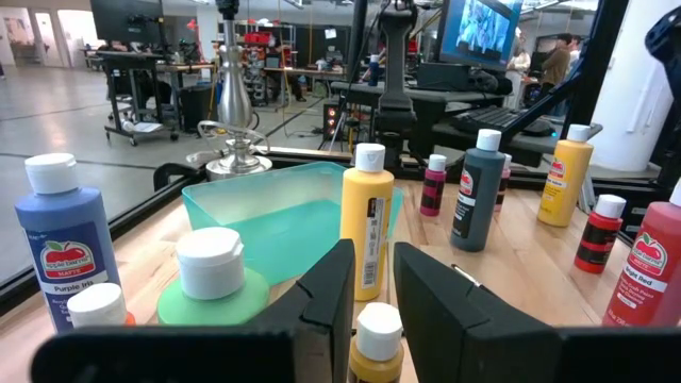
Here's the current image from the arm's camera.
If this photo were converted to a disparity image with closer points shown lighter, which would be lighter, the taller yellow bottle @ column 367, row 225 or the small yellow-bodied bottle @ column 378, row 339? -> The small yellow-bodied bottle
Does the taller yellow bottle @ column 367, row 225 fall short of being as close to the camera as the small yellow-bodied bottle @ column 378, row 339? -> Yes
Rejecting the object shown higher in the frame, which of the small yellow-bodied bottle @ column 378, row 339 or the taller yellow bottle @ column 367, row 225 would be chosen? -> The small yellow-bodied bottle
